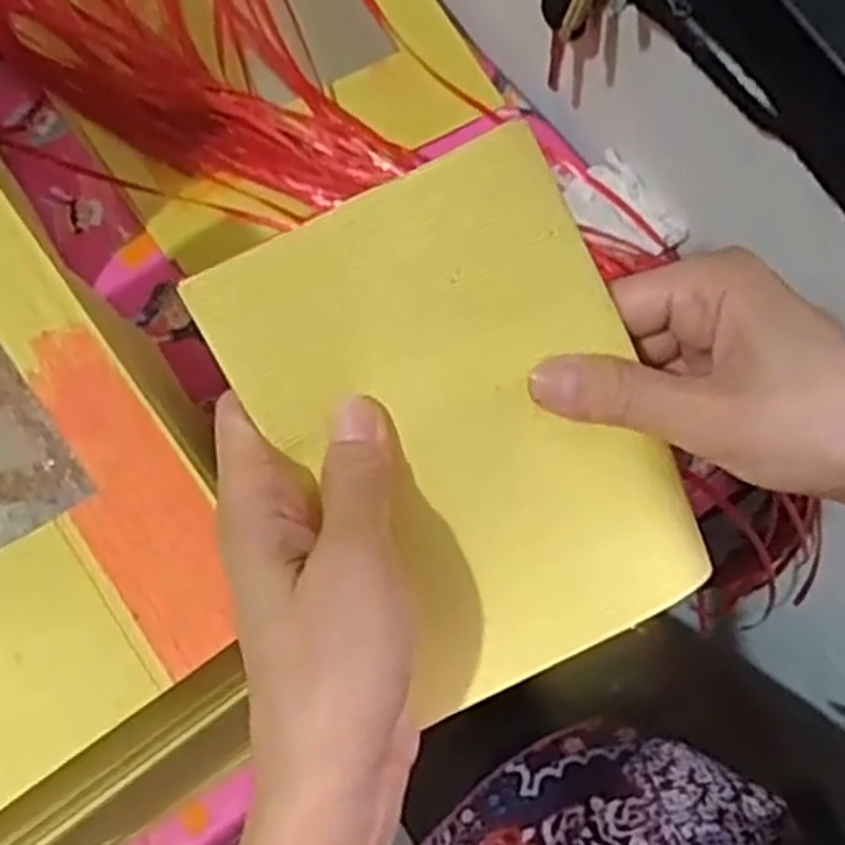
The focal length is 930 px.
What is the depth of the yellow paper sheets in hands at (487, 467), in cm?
29.1
